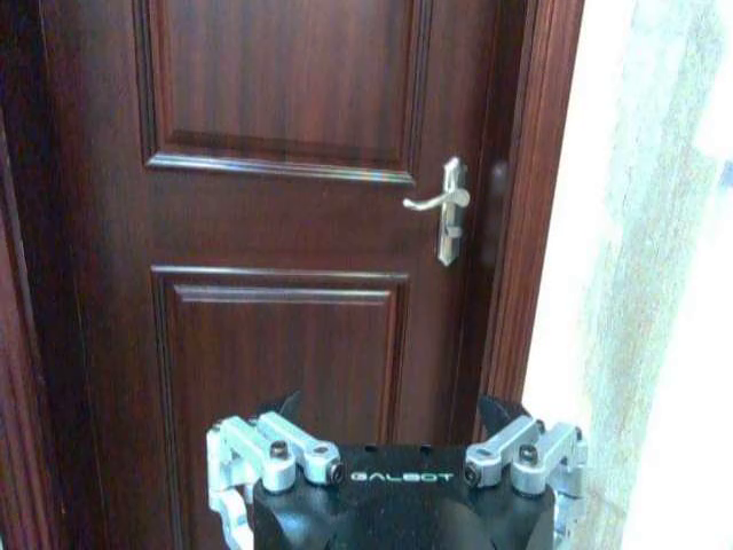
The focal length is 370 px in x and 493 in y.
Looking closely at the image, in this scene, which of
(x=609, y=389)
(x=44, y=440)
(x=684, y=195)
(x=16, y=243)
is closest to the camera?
(x=16, y=243)

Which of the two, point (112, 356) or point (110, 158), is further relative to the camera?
point (112, 356)

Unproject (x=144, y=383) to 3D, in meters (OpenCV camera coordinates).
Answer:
(-0.430, 0.150, 0.702)

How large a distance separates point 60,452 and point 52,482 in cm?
3.6

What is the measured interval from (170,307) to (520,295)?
62.2cm

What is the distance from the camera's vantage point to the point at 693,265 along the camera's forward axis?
2.325 feet

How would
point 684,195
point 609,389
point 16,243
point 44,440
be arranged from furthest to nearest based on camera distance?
point 609,389 > point 684,195 > point 44,440 > point 16,243

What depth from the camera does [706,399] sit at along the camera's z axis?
0.786m

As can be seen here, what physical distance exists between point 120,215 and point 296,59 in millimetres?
358

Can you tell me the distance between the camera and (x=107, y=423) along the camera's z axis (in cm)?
70.5

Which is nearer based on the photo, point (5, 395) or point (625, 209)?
point (5, 395)

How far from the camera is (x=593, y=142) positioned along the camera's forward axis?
62.6cm

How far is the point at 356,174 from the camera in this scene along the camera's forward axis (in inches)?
26.68

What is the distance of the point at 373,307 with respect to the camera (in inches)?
29.06

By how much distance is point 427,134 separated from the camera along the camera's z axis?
2.234 ft

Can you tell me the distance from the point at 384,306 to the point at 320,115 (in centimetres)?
29.3

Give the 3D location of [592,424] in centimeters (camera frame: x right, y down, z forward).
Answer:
(44.4, 22.3, 75.4)

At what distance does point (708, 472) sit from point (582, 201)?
59.6cm

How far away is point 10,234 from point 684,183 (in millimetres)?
1074

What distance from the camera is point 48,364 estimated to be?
58.8cm

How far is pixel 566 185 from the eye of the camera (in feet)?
2.081

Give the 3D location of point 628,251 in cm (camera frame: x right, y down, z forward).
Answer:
(46.4, -3.5, 68.0)
